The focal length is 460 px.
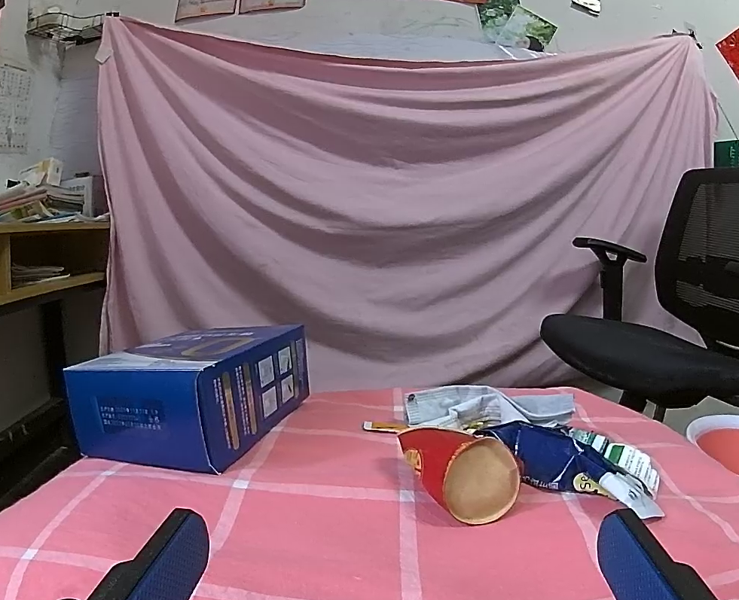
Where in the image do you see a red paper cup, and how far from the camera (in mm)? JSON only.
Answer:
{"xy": [462, 471], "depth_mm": 246}

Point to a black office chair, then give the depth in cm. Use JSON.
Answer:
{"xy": [688, 303], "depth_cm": 103.6}

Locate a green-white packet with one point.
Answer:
[621, 465]

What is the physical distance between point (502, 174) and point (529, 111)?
21.8cm

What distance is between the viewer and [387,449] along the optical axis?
0.342m

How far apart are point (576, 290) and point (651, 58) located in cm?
87.6

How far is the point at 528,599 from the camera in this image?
173mm

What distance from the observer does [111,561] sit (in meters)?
0.178

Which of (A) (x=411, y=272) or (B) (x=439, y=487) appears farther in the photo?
(A) (x=411, y=272)

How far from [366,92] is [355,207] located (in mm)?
326

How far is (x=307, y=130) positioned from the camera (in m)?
1.187

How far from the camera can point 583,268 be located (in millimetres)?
1218

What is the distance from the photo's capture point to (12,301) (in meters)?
0.720

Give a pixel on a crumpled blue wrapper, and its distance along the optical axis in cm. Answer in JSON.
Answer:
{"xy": [546, 453], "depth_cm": 28.2}

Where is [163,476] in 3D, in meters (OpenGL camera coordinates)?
(-0.143, -0.114, -0.277)

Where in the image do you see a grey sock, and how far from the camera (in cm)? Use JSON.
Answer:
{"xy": [462, 404], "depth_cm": 40.1}

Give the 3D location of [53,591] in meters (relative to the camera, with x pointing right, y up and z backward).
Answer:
(-0.157, -0.129, -0.150)

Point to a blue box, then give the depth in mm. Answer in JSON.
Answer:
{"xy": [191, 392], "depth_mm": 277}

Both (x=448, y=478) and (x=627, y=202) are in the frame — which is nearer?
(x=448, y=478)

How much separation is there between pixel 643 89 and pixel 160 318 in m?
1.596

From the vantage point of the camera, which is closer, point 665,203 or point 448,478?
point 448,478

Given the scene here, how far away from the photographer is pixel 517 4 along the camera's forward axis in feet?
3.916

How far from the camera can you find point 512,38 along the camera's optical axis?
1.208 metres
